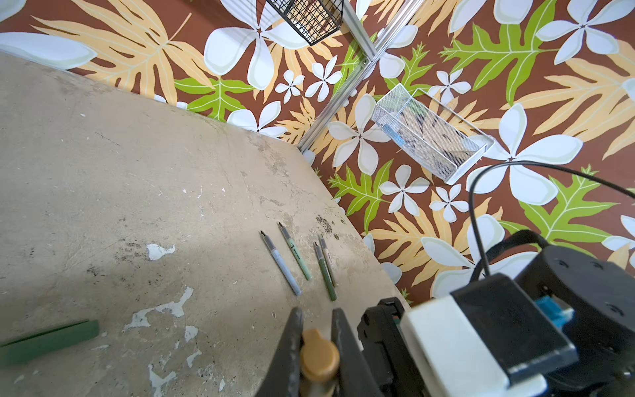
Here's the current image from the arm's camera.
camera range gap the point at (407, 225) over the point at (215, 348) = 17.6 inches
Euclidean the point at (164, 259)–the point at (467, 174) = 27.2 inches
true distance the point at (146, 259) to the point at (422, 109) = 28.6 inches
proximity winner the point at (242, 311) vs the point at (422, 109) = the point at (242, 311)
